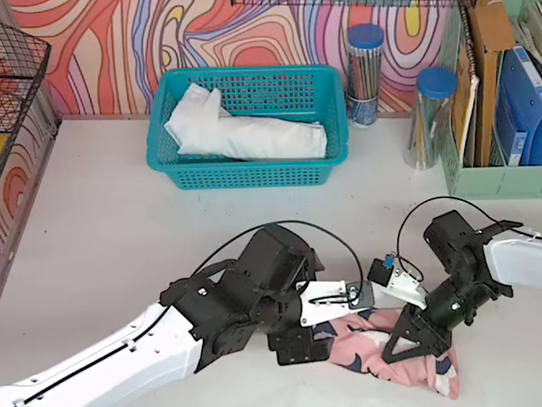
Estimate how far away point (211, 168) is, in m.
1.036
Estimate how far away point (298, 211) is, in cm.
108.2
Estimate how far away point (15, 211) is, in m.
1.130
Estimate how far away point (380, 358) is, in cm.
85.8
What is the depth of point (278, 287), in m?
0.634
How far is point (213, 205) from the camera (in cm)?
108.6
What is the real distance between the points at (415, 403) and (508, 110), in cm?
50.3
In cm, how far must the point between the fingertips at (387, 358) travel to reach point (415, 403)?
7.2
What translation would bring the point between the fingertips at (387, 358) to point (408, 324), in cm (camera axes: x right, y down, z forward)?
2.4, -5.9, -4.2
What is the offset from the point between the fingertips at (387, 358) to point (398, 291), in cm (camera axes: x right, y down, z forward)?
1.1, -10.4, -3.5
